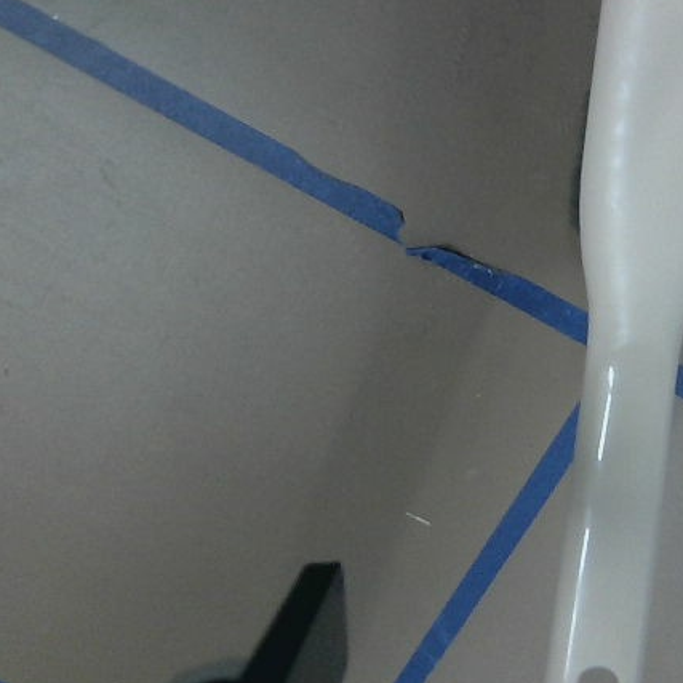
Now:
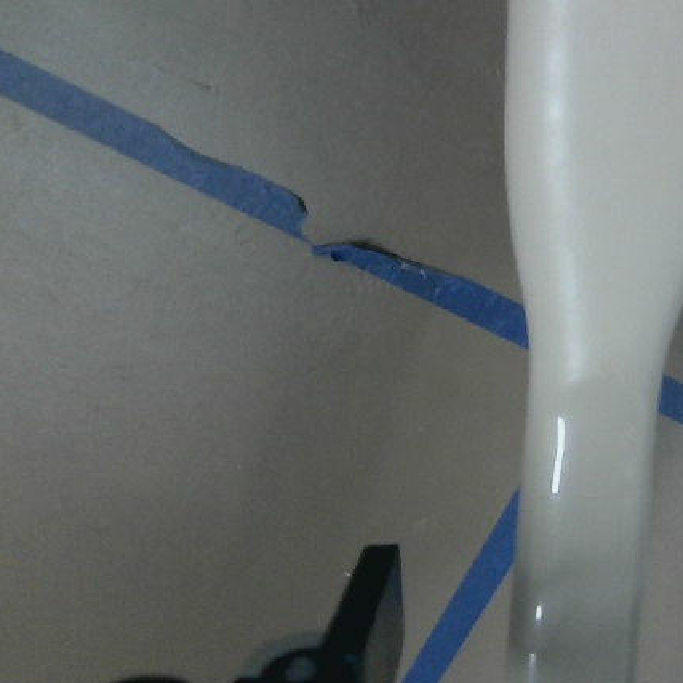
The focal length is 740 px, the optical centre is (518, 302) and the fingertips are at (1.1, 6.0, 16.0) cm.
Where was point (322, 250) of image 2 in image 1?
[413, 251]
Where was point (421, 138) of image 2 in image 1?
[497, 169]
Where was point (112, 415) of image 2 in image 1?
[231, 376]
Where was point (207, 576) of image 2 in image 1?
[293, 511]
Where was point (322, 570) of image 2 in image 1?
[387, 509]
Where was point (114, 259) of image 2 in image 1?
[247, 253]
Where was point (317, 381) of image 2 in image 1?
[399, 355]
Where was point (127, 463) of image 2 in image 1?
[238, 415]
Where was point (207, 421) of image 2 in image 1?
[308, 383]
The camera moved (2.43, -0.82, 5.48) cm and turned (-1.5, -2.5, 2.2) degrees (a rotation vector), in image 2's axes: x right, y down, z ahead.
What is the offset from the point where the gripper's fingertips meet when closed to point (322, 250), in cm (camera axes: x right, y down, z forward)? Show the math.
Same point in image 1: (413, 251)
Lens distortion: small
Corrected for the turn = (413, 251) rotated by (1.5, 2.5, -2.2) degrees = (443, 235)
Disparity in x = 443 - 322 = 121 px
Pixels from centre = 443 - 518 = -75 px
Depth = (focal length · move right - pixels from centre · move ahead) / disparity = (740 · 2.43 - (-75) · 5.48) / 121 = (1798.2 - (-411)) / 121 = 2209.2 / 121 = 18.3 cm
Right of the camera = (x - centre x) · depth / focal length = (322 - 518) · 18.3 / 740 = -4.8 cm
Down from the camera = (y - centre y) · depth / focal length = (250 - 302) · 18.3 / 740 = -1.3 cm
From the fingertips = (right, down, depth) - fingertips = (-4.8, -1.3, 18.3) - (1.1, 6.0, 16.0) = (-5.9, -7.3, 2.3) cm
Is that point where the fingertips would close? no
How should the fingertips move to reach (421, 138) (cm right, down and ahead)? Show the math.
Same point in image 1: (497, 169)
Lens distortion: small
Corrected for the turn = (497, 169) rotated by (1.5, 2.5, -2.2) degrees = (524, 149)
Disparity in x = 524 - 421 = 103 px
Pixels from centre = 524 - 518 = 6 px
Depth = (focal length · move right - pixels from centre · move ahead) / disparity = (740 · 2.43 - 6 · 5.48) / 103 = (1798.2 - 32.88) / 103 = 1765.32 / 103 = 17.1 cm
Right of the camera = (x - centre x) · depth / focal length = (421 - 518) · 17.1 / 740 = -2.2 cm
Down from the camera = (y - centre y) · depth / focal length = (138 - 302) · 17.1 / 740 = -3.8 cm
From the fingertips = (right, down, depth) - fingertips = (-2.2, -3.8, 17.1) - (1.1, 6.0, 16.0) = (-3.3, -9.8, 1.1) cm
Is that point where the fingertips would close? no
